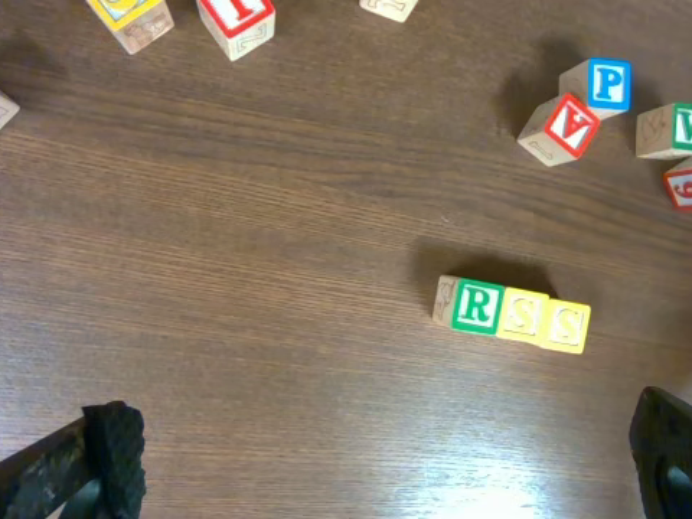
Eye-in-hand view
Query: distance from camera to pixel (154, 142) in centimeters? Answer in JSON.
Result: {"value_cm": 26.7}
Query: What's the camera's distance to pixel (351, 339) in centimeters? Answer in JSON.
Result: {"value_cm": 29.0}
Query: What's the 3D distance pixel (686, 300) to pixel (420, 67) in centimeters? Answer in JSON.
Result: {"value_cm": 26.0}
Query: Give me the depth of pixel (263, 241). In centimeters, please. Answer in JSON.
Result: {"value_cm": 27.9}
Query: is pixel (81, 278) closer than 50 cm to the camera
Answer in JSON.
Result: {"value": true}
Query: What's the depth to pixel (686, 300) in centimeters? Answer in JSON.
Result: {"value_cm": 33.2}
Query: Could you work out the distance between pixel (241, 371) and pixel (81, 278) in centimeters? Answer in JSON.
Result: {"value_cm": 10.1}
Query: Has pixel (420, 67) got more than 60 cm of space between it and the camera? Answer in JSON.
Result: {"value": false}
